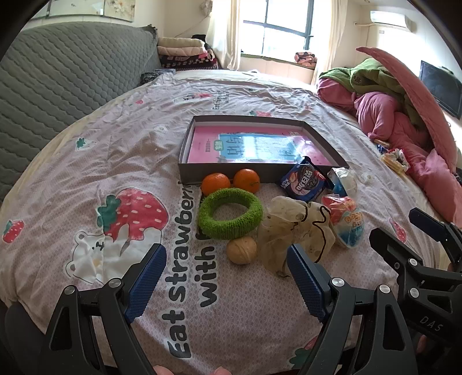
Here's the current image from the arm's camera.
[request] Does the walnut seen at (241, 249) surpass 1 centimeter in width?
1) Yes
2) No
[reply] 1)
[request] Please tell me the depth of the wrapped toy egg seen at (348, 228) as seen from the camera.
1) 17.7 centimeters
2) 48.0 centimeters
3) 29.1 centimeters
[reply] 1)
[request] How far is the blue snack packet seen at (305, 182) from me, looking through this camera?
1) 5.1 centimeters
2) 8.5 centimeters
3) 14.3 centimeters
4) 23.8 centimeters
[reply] 4)
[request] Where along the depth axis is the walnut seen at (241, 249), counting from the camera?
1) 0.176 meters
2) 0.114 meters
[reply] 1)
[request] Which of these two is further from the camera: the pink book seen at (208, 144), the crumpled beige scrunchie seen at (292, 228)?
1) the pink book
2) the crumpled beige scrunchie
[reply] 1)
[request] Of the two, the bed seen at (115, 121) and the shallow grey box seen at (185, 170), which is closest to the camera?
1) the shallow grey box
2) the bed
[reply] 1)
